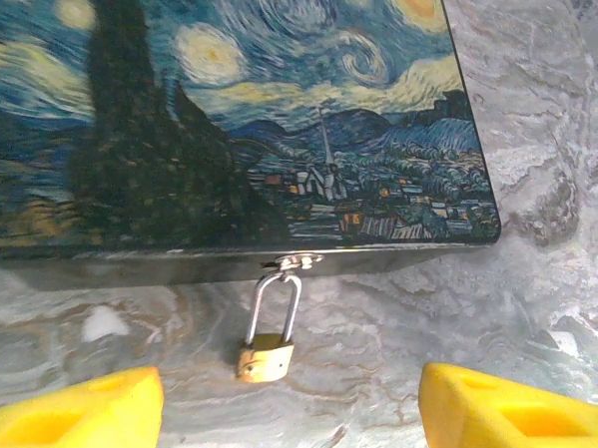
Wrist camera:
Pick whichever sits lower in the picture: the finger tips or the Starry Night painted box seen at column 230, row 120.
In the picture, the finger tips appear lower than the Starry Night painted box seen at column 230, row 120.
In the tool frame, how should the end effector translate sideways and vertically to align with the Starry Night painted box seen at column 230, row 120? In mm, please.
To line the gripper up with the Starry Night painted box seen at column 230, row 120 in its own frame, it should move 25 mm left and 46 mm up.
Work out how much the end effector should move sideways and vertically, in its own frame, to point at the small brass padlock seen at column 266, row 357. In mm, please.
In gripper coordinates, pointing the fingers straight at the small brass padlock seen at column 266, row 357 calls for a shift of 12 mm left and 75 mm down.
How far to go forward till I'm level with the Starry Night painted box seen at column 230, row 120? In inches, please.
Ignoring sideways offset, the Starry Night painted box seen at column 230, row 120 is ahead of the fingertips along the tool axis by 4 in.
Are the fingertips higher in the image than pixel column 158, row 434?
Yes.
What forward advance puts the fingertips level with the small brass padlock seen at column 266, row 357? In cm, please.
Moving straight along its axis, the tool tip reaches the level of the small brass padlock seen at column 266, row 357 after 9 cm.
